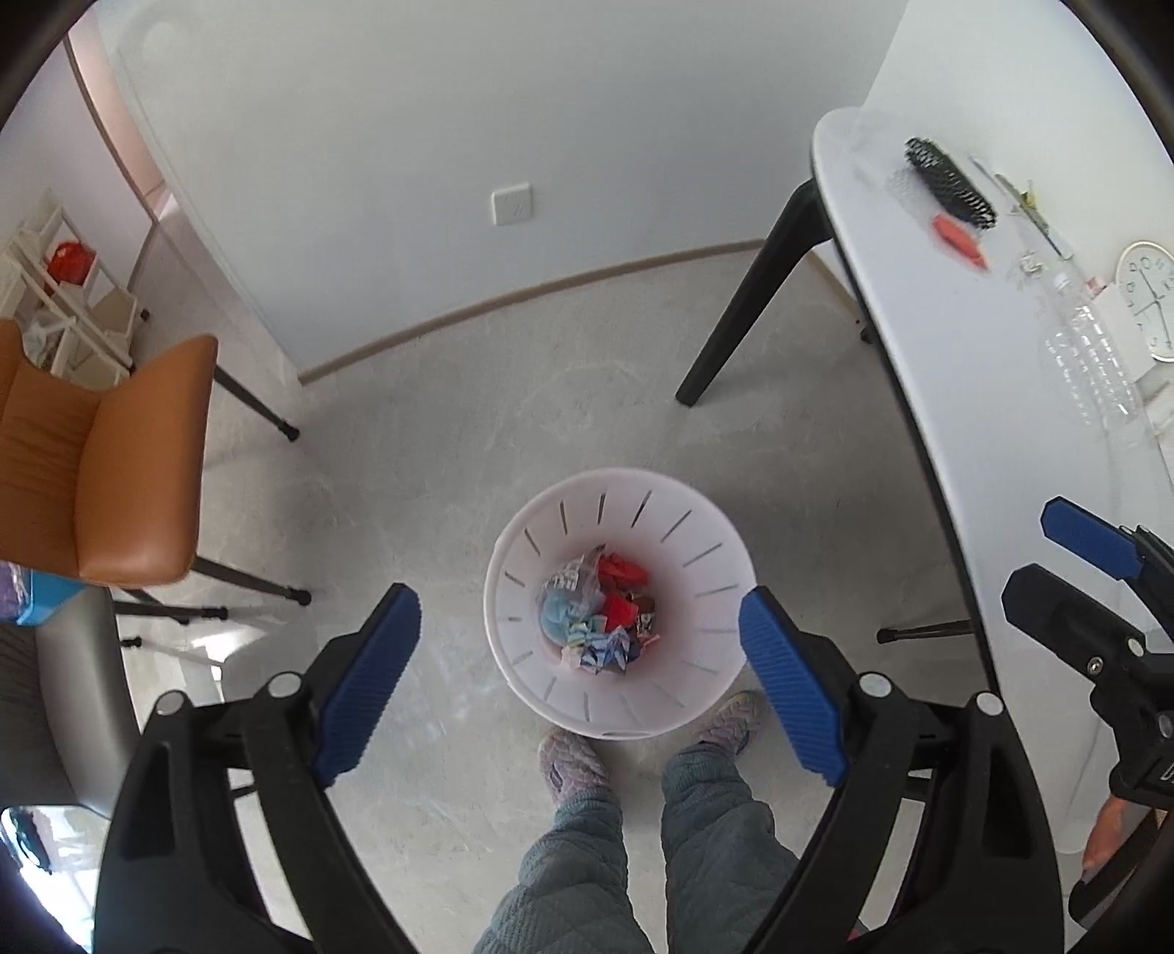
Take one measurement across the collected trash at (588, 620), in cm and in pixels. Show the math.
Physical size ≈ 15.3 cm
Opposite edges: (555, 642), (649, 583)
Apparent size = √((649 - 555)² + (642 - 583)²) = 111 px
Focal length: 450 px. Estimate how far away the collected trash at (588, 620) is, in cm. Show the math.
Distance from the camera = focal length × physical size / apparent size = 450 × 15.3 / 111 = 62.0 cm
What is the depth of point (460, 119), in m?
0.612
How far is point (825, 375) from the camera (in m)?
1.153
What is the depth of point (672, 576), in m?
0.558
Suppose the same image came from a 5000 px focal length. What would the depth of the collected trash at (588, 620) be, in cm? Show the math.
Distance from the camera = focal length × physical size / apparent size = 5000 × 15.3 / 111 = 689.2 cm
